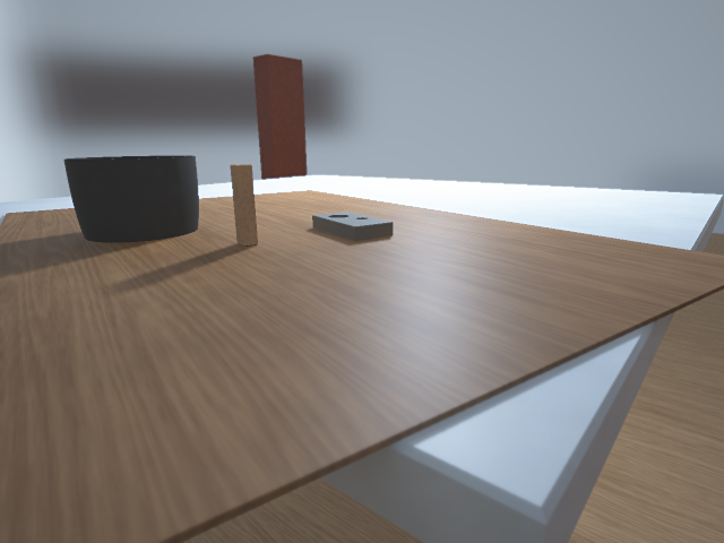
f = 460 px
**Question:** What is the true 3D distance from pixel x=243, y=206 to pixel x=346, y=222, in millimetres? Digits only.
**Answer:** 82

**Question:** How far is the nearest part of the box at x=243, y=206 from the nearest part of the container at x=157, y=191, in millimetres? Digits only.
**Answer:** 59

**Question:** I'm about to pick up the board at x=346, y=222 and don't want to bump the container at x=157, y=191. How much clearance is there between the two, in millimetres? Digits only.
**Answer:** 99

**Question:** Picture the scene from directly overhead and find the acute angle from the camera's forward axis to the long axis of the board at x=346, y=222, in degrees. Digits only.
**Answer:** 33

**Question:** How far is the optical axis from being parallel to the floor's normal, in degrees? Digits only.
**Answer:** 74

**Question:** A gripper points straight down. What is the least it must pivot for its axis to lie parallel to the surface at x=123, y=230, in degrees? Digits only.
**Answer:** 8

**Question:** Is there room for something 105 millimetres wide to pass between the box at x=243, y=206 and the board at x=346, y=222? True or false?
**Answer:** False.

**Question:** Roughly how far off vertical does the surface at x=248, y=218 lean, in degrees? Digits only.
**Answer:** 0

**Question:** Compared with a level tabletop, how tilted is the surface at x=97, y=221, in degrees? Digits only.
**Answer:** 84

